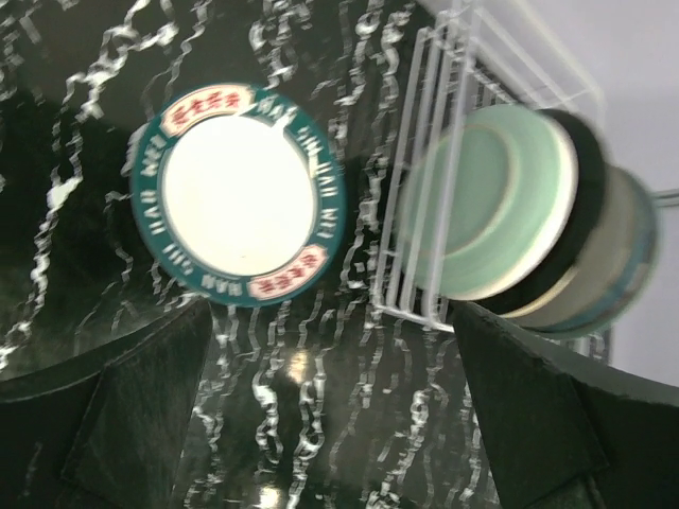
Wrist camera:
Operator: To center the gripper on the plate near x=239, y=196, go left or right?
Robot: Going by the photo, left.
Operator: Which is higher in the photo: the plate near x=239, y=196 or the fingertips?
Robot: The plate near x=239, y=196 is higher in the photo.
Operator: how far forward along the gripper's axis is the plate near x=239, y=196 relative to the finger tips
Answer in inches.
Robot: I'd say 8.1 in.
